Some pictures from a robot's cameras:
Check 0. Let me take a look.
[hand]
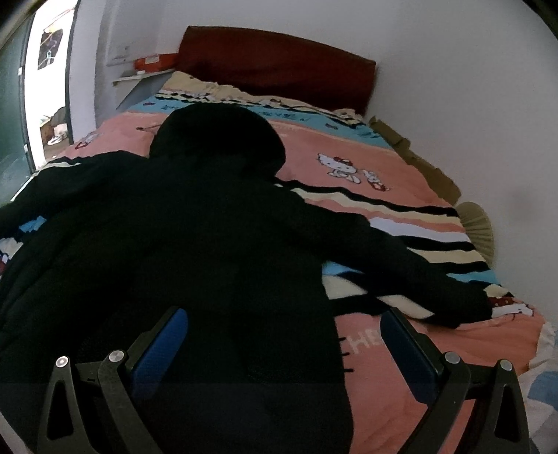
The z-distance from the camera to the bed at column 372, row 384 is 19 centimetres.
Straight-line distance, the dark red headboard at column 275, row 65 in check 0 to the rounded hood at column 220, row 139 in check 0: 124 centimetres.
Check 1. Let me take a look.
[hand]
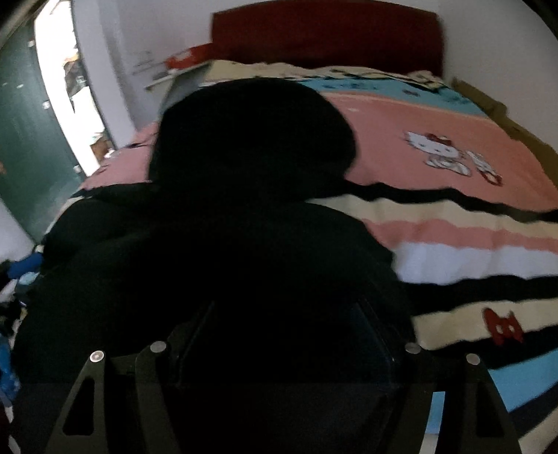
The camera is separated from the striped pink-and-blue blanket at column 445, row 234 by 25 centimetres.
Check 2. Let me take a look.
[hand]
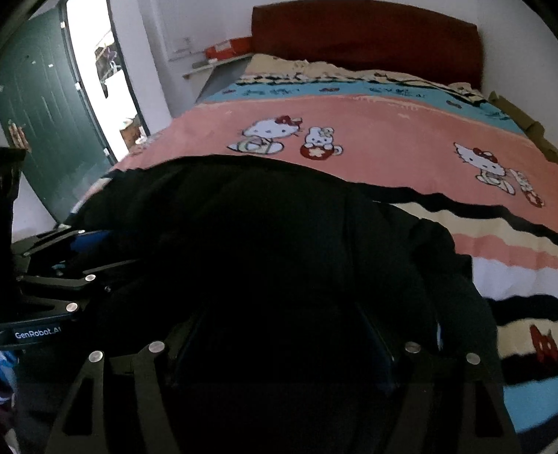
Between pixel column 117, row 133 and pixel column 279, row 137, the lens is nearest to pixel column 279, row 137.
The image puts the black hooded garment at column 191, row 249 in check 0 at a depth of 30 centimetres.
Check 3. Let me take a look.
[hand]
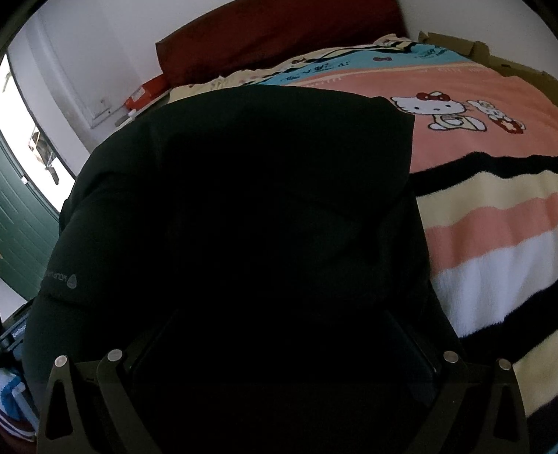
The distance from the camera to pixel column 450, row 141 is 23 centimetres.
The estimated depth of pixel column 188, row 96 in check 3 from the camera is 108 centimetres.
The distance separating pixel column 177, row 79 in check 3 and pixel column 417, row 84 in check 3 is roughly 133 centimetres.
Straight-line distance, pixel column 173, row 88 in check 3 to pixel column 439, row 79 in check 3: 140 centimetres.
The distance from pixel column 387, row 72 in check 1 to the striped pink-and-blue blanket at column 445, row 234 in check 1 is 116 centimetres.
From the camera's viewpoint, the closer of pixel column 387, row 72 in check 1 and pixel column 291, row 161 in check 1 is pixel column 291, row 161 in check 1.
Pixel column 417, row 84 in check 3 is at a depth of 40 centimetres.
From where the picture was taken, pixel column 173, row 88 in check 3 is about 114 centimetres away.
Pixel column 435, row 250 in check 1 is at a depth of 24 centimetres.
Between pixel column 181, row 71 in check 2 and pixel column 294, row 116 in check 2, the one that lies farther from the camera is pixel column 181, row 71 in check 2.
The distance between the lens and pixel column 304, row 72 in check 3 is 72 centimetres.
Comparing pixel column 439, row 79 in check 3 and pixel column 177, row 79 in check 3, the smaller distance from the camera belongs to pixel column 439, row 79 in check 3.
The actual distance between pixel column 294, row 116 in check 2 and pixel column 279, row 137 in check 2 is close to 15 centimetres.
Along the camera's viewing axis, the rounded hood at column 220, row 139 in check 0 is 50 centimetres out.
